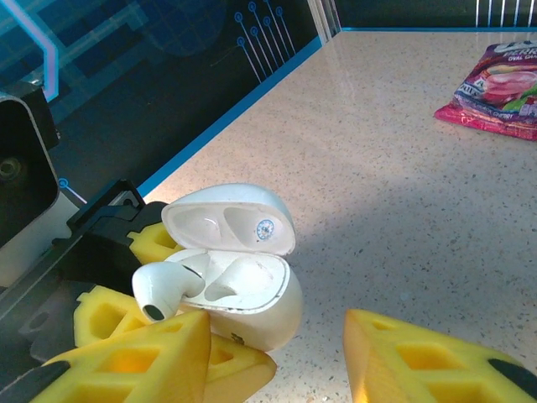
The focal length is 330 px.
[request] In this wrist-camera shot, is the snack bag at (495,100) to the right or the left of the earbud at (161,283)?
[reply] Right.
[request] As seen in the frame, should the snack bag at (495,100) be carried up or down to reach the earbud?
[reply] Down.
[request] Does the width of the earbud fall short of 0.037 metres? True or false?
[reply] True.
